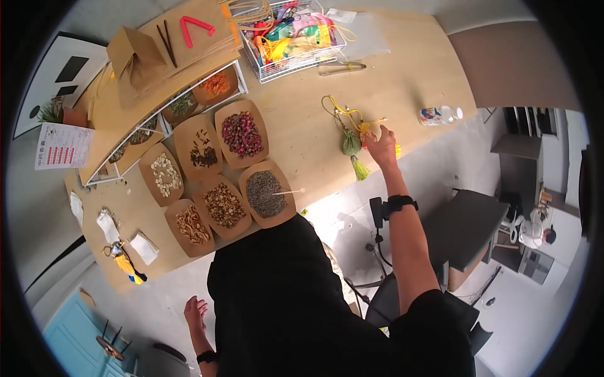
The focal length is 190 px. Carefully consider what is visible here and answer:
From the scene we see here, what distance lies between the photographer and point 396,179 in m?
0.387

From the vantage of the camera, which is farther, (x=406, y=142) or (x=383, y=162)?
(x=406, y=142)

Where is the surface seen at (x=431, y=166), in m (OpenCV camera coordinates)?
(1.375, -0.284, 1.676)

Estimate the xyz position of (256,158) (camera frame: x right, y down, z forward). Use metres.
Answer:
(-0.110, -0.087, 0.481)

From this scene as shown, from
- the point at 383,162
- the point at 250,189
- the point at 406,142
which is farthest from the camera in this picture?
the point at 406,142

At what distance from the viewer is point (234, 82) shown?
43.8 centimetres

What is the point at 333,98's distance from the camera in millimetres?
508

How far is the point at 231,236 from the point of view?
504 mm

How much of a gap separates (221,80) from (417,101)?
669 mm

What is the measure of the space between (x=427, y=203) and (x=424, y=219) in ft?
0.689

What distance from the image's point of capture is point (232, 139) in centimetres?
46.8

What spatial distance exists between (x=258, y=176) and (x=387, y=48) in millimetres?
641

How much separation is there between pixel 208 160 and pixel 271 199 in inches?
8.07

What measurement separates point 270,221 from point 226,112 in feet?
1.051

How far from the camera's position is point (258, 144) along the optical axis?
490 mm

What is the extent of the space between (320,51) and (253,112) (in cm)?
24.7

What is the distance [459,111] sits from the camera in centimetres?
40.1

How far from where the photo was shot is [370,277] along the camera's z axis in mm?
1680

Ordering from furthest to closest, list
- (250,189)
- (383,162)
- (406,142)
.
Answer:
(406,142), (250,189), (383,162)

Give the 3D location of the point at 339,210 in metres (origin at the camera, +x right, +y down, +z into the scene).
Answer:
(0.504, 0.225, 2.413)

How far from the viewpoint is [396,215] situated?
0.361 metres
